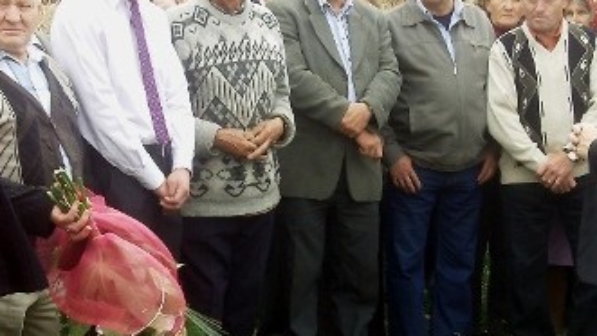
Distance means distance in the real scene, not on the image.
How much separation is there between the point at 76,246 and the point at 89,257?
0.07 metres

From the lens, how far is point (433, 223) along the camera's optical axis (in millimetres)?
6698

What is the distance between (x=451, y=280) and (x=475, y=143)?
0.76 m

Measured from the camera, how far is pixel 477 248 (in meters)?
6.78

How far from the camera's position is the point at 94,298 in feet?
13.6

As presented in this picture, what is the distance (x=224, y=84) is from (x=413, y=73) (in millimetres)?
1308

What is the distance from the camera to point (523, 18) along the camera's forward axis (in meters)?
6.84

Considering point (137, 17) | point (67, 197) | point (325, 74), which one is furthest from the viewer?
point (325, 74)

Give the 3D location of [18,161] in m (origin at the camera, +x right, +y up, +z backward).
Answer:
(-0.98, 0.02, -4.36)

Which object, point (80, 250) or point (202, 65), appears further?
point (202, 65)

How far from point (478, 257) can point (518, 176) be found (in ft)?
1.97

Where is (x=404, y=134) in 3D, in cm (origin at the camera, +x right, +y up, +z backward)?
(56, 17, -650)

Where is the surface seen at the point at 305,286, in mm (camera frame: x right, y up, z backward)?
(35, -579, -6073)

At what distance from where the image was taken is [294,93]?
5.98 m

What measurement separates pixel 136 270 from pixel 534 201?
9.80ft

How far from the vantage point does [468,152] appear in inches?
254

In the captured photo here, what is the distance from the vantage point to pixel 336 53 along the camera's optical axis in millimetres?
6126

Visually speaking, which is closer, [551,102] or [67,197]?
[67,197]

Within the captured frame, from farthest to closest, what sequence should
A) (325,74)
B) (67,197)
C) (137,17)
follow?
(325,74)
(137,17)
(67,197)

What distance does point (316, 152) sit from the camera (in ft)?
19.8

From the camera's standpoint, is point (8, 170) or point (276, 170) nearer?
point (8, 170)

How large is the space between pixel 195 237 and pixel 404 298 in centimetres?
153

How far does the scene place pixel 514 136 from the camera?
640 centimetres
